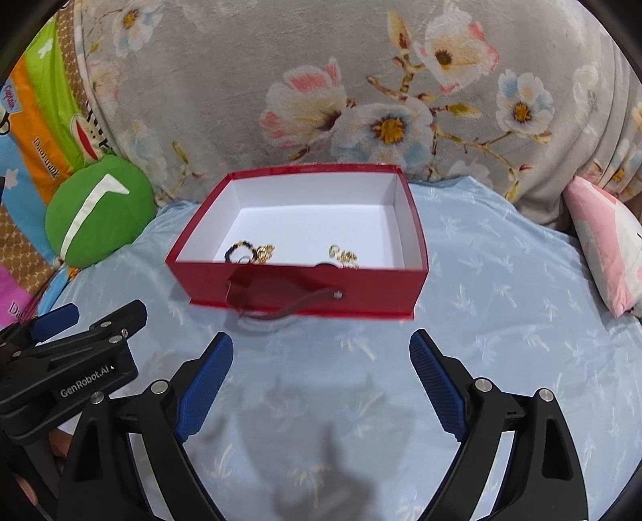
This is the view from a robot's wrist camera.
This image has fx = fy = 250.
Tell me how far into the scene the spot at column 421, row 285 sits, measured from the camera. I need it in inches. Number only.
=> 10.2
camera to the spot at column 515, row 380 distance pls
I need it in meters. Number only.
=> 0.213
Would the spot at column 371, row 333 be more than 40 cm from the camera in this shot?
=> nope
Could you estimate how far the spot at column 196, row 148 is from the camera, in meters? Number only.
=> 0.477
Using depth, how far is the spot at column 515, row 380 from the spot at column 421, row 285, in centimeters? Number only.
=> 18.0
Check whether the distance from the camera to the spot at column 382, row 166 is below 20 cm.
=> nope
